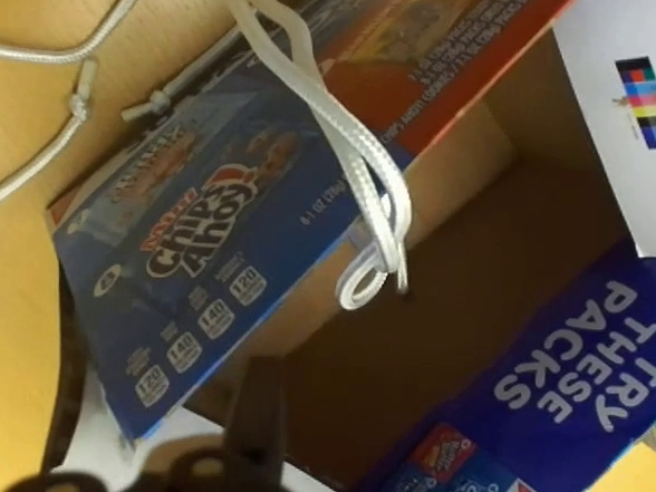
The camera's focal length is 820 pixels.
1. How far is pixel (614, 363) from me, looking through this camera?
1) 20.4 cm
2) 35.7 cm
2
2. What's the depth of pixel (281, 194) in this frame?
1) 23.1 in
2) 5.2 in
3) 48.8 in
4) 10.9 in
4
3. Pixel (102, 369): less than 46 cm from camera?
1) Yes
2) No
1
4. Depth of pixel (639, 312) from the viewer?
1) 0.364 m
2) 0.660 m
1
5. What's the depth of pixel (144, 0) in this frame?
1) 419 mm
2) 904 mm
1
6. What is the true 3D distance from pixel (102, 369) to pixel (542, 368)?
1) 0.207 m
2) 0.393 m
1
